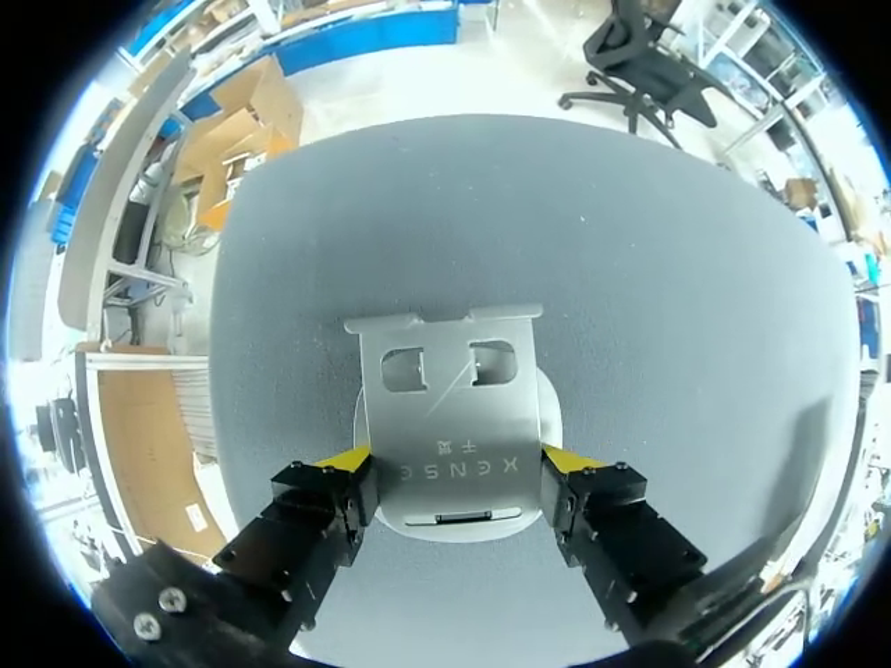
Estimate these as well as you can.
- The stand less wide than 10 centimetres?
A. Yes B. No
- A.
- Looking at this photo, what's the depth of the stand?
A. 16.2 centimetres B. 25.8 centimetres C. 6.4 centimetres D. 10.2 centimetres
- D.
